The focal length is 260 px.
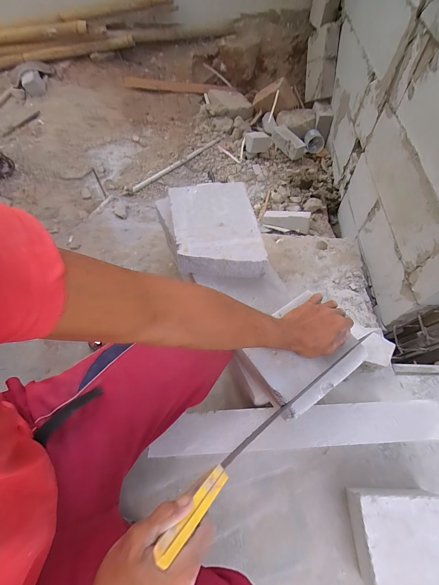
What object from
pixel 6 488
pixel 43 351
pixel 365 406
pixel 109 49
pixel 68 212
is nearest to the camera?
pixel 6 488

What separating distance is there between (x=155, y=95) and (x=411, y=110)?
1102 mm

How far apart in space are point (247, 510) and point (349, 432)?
12.34 inches

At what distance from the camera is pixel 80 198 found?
0.97 metres

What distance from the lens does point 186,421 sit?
0.51 m

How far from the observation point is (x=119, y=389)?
1.373ft

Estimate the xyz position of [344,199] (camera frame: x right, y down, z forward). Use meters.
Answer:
(0.594, -0.445, 1.228)

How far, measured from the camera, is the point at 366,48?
1018 mm

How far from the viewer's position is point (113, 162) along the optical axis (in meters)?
1.10

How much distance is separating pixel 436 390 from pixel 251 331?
696 millimetres

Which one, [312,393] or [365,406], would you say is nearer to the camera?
[312,393]

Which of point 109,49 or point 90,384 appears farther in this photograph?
point 109,49

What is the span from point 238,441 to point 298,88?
174.5 centimetres

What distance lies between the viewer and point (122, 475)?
15.64 inches

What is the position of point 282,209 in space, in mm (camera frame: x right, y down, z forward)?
(290, -383, 1186)

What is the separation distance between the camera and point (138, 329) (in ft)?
0.88

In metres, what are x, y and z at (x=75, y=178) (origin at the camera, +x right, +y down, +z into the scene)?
(-0.562, -0.447, 1.008)

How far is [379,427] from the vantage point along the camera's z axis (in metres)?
0.52

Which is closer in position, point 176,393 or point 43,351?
point 176,393

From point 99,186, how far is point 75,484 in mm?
1017

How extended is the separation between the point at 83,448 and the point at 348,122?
1530 millimetres

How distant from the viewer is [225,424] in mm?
508

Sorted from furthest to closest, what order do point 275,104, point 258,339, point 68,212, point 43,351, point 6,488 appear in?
point 275,104, point 68,212, point 43,351, point 258,339, point 6,488
